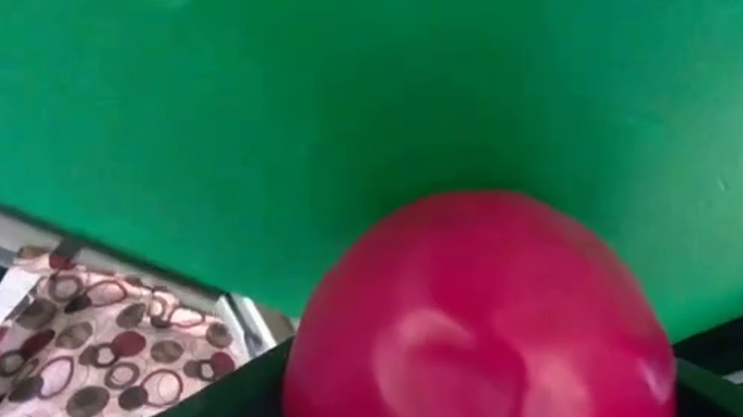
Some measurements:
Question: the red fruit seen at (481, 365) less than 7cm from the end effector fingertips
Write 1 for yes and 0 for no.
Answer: 1

